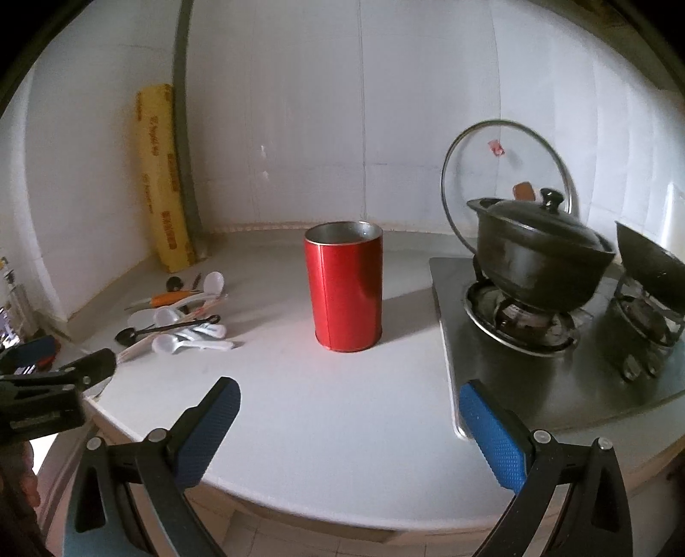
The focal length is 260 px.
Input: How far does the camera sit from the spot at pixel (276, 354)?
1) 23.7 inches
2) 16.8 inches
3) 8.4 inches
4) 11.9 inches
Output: 4)
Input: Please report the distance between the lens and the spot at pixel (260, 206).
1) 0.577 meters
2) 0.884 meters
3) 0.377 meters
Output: 1)
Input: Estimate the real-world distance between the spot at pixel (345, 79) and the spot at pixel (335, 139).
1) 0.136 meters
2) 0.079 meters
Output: 1)
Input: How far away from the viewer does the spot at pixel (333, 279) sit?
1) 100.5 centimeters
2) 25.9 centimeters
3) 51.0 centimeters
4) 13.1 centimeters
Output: 2)
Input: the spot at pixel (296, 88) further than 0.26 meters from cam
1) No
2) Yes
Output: 2)
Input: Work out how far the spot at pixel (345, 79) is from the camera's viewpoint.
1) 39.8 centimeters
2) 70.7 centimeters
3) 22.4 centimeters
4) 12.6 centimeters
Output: 1)
